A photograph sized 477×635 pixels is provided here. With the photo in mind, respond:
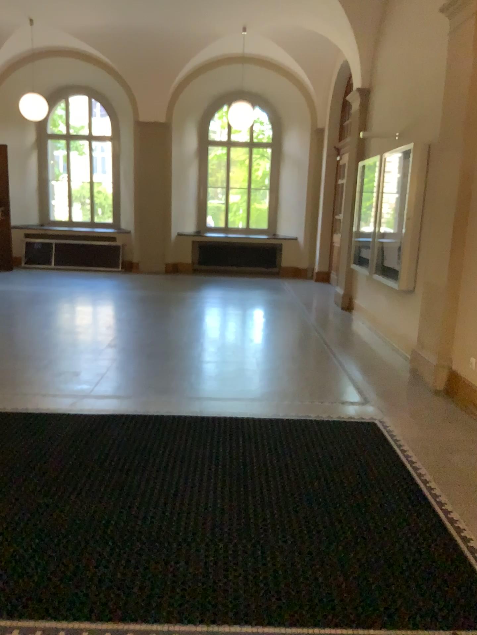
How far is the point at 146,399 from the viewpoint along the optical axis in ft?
13.6

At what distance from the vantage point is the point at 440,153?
4.66 m

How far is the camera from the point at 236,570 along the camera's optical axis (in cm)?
221

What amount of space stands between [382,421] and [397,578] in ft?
5.64

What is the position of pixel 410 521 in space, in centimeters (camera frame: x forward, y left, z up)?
(263, -85, -104)

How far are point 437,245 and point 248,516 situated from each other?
3052mm

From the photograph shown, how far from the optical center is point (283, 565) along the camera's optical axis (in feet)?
7.40

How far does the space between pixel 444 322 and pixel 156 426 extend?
8.21 ft

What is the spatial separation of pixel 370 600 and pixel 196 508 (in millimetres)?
943

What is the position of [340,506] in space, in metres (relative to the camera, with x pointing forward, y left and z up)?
(2.74, -0.53, -1.00)

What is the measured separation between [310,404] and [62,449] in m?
1.87

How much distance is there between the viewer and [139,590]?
2.08 metres

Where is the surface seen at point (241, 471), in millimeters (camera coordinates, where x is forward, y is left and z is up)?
(3057, -20, -921)

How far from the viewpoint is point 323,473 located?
3.07 meters

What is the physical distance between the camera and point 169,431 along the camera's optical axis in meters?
3.58

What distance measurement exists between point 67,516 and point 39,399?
1676 millimetres

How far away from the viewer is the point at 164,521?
8.38 feet

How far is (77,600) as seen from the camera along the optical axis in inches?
79.8
